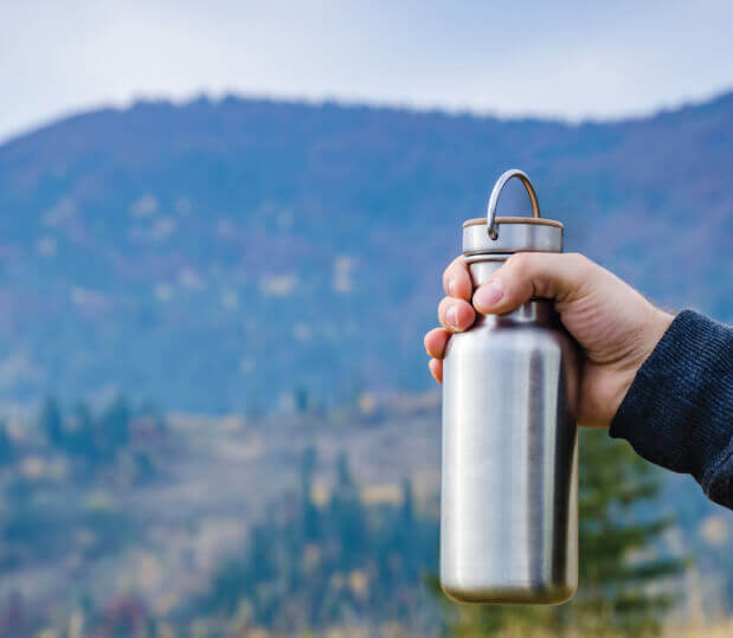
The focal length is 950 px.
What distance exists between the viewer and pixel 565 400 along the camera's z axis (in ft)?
5.40

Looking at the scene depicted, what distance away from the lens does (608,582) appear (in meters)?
8.53

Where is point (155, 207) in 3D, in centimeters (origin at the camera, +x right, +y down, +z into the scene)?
(-1307, -690, 5862)

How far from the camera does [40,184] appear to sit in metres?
57.1

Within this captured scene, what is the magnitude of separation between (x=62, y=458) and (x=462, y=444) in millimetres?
40917

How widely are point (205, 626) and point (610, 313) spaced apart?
86.3ft

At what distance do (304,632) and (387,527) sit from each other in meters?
24.9

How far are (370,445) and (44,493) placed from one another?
45.0ft

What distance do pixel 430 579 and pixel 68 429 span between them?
33.7m

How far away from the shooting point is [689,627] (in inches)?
259

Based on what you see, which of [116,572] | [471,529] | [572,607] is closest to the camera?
[471,529]

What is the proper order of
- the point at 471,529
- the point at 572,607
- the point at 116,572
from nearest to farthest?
the point at 471,529 → the point at 572,607 → the point at 116,572

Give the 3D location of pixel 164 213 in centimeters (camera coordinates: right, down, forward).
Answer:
(-1254, -653, 5856)

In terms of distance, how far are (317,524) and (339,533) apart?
39.2 inches

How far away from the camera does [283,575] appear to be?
1196 inches

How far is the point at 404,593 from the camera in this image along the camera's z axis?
23375 mm

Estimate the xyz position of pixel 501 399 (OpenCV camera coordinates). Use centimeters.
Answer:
(23, 13, 158)

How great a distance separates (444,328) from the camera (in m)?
1.79

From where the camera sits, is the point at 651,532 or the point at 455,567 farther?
the point at 651,532

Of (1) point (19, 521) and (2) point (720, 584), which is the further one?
(1) point (19, 521)

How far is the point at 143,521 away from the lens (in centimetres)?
3850

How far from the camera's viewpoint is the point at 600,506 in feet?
28.0

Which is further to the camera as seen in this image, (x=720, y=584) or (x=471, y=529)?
(x=720, y=584)
